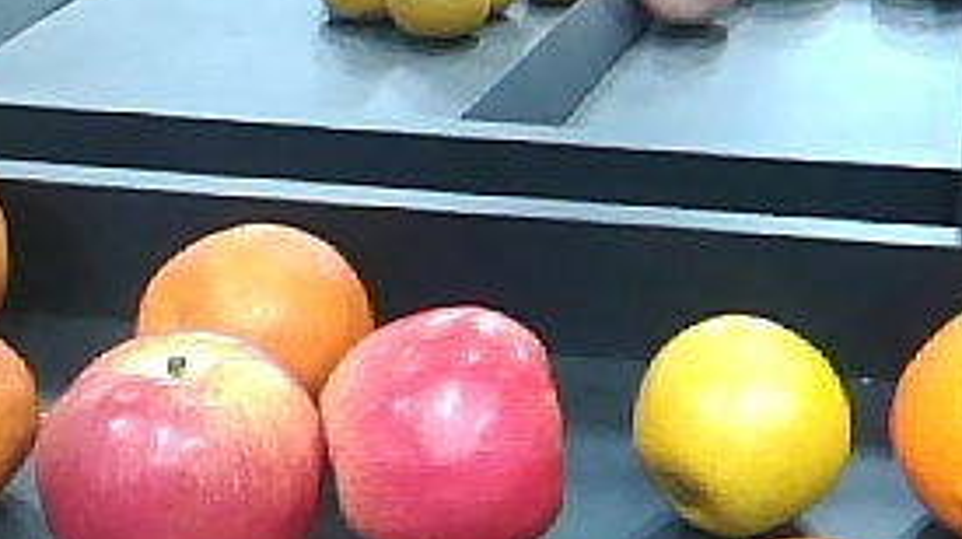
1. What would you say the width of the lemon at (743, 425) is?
Roughly 7.7 centimetres
